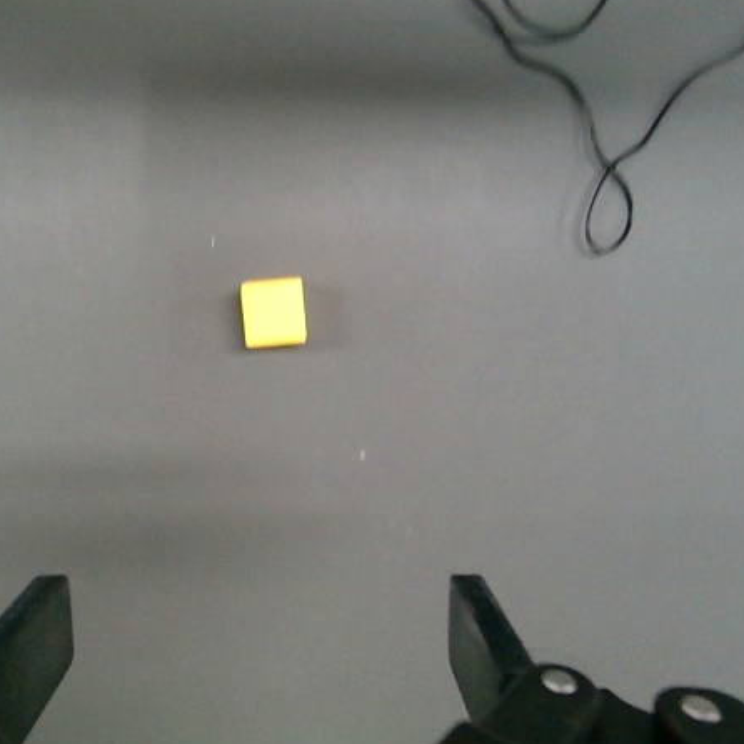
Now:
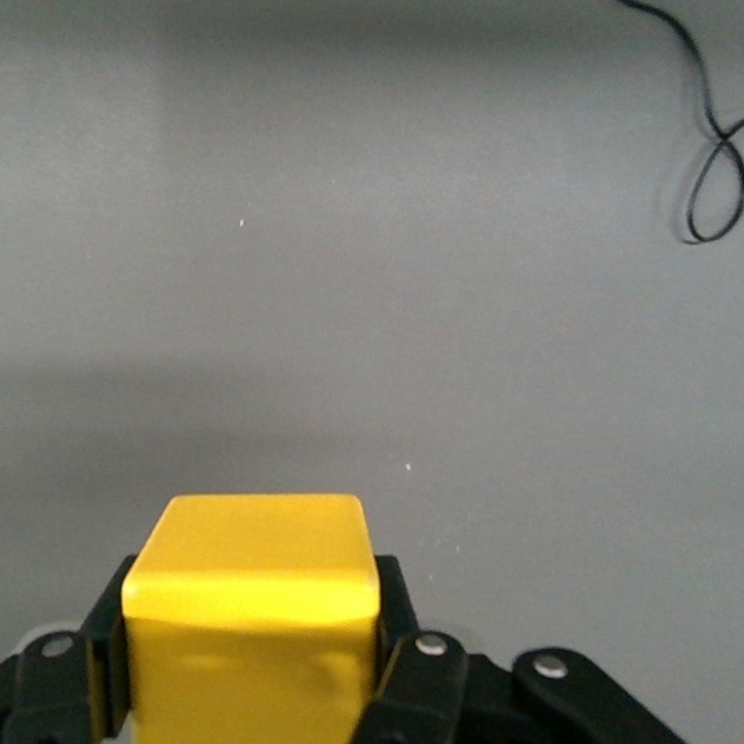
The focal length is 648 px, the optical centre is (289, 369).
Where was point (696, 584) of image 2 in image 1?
[620, 556]
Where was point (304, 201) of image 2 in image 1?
[266, 222]
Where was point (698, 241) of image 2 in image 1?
[597, 254]
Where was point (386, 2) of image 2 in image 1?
[330, 61]
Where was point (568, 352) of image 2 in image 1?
[495, 349]
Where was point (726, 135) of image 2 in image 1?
[610, 167]
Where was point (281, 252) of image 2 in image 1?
[247, 266]
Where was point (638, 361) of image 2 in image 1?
[555, 355]
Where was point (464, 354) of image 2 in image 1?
[407, 352]
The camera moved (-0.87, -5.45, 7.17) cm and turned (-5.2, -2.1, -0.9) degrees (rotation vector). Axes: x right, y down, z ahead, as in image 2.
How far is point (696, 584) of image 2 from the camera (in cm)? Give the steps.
Match in image 1: (620, 556)
Lens distortion: small
Corrected for the turn = (620, 556) rotated by (5.2, 2.1, 0.9) degrees = (640, 502)
Shift in y = 502 - 584 = -82 px
Pixels from centre = 502 - 369 = 133 px
Depth = (focal length × move down - pixels from centre × move ahead) / shift = (648 × (-5.45) - 133 × 7.17) / (-82) = (-3531.6 - 953.61) / (-82) = -4485.21 / (-82) = 54.7 cm
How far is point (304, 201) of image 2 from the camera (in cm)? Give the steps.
Match in image 1: (266, 222)
Lens distortion: small
Corrected for the turn = (266, 222) rotated by (5.2, 2.1, 0.9) degrees = (292, 159)
Shift in y = 159 - 201 = -42 px
Pixels from centre = 159 - 369 = -210 px
Depth = (focal length × move down - pixels from centre × move ahead) / shift = (648 × (-5.45) - (-210) × 7.17) / (-42) = (-3531.6 - (-1505.7)) / (-42) = -2025.9 / (-42) = 48.2 cm
